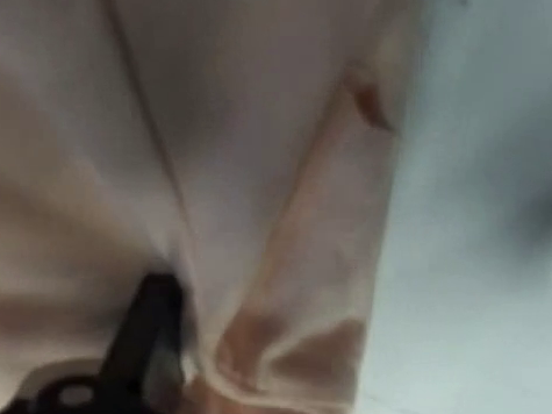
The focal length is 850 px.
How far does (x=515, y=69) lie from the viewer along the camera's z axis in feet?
0.505

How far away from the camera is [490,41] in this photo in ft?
0.493

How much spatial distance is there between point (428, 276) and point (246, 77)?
0.191ft

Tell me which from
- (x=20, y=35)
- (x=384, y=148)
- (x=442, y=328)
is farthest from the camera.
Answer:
(x=442, y=328)

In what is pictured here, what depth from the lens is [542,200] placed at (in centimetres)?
17.0

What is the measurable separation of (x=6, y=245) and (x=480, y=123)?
0.088 metres

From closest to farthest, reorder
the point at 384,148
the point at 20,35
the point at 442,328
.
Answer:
the point at 20,35, the point at 384,148, the point at 442,328

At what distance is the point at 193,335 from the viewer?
15.8 centimetres

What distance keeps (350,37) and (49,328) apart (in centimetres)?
7.4

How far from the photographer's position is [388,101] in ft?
0.490

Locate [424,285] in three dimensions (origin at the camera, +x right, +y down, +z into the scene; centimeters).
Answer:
(3.0, 1.6, 17.2)

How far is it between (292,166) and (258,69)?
0.061ft

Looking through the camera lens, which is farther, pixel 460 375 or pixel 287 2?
pixel 460 375

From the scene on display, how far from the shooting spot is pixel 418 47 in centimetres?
14.7

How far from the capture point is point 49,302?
0.496ft

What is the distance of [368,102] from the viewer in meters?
0.148

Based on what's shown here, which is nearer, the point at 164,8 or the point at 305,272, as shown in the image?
the point at 164,8

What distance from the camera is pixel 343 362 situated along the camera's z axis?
166mm

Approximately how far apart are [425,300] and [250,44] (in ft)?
0.219

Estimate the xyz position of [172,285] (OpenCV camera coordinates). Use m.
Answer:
(-0.018, 0.014, 0.148)

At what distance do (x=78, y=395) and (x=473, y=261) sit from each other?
0.091 metres

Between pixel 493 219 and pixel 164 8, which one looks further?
pixel 493 219

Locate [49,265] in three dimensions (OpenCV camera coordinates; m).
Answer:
(-0.040, 0.010, 0.148)
